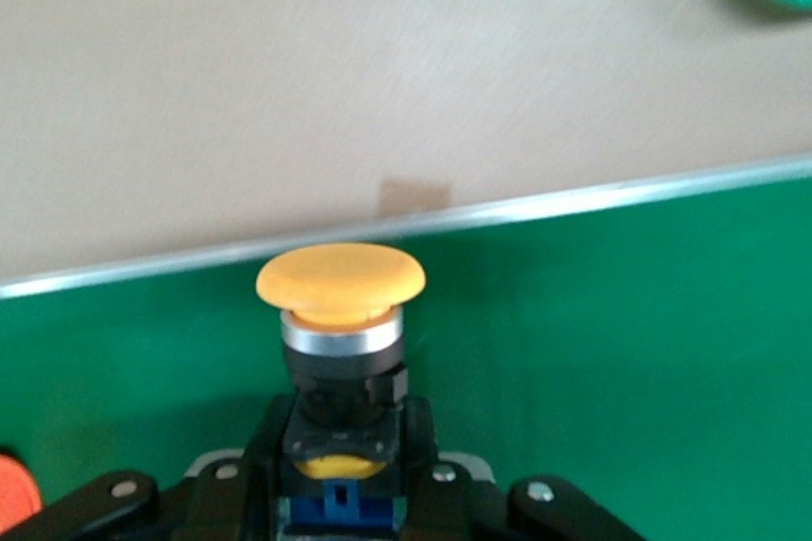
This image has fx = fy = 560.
check: width of the yellow button at pixel (346, 284) < 0.7 in?
Answer: No
Tell me the distance from the viewpoint to the green tray at pixel (649, 352). Answer in inches.
Answer: 6.4
Give me the depth of the yellow button at pixel (346, 284). Answer in inches.
Answer: 5.0
